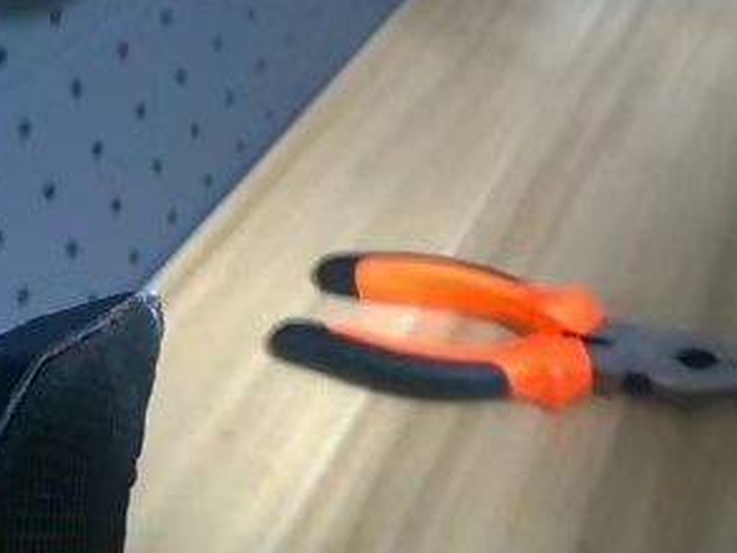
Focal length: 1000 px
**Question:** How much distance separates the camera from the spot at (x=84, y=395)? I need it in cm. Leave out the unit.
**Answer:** 8.5

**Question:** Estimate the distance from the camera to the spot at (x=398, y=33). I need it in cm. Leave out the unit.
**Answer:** 50.1

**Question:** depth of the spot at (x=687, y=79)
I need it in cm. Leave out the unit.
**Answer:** 44.9

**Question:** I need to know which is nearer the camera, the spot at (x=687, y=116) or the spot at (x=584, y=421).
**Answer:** spot at (x=584, y=421)

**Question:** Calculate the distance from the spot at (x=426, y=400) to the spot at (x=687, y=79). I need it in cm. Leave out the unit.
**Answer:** 22.1

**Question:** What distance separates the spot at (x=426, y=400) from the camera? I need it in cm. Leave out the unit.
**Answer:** 32.7

